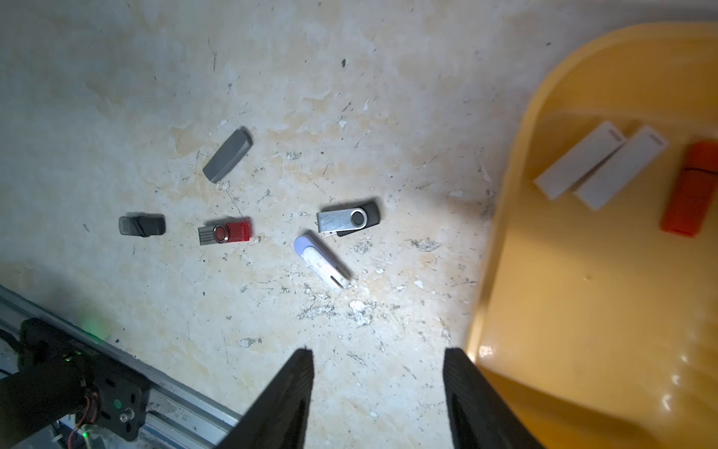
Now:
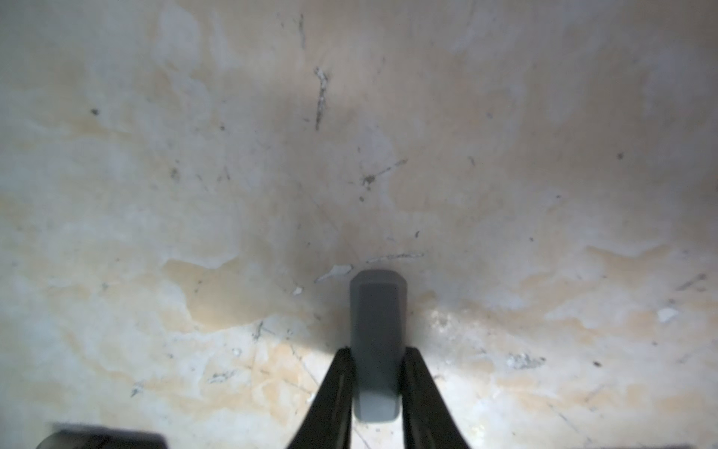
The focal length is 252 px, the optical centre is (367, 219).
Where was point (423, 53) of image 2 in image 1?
[239, 43]
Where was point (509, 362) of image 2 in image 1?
[288, 156]
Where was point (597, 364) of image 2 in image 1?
[322, 153]
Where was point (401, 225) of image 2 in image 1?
[240, 101]
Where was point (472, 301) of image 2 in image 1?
[268, 129]
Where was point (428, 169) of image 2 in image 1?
[246, 79]
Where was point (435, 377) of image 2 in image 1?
[261, 169]
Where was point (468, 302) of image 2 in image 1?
[267, 129]
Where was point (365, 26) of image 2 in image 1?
[223, 39]
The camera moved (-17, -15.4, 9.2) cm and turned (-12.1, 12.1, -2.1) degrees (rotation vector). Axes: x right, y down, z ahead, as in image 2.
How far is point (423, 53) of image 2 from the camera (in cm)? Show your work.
Match in image 1: (239, 43)
Lens distortion: small, but non-square pixels can throw off triangulation
Depth ≈ 7.3 cm
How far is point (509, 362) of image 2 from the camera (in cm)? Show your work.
Match in image 1: (288, 156)
Lens distortion: small, but non-square pixels can throw off triangulation
Depth ≈ 9.9 cm
